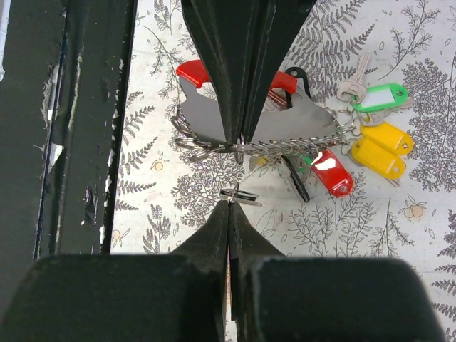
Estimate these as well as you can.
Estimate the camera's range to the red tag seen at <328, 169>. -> Roughly 232 mm from the viewpoint.
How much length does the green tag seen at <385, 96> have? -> I'd say 40 mm.
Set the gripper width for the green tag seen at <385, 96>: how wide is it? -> Looks like 22 mm.
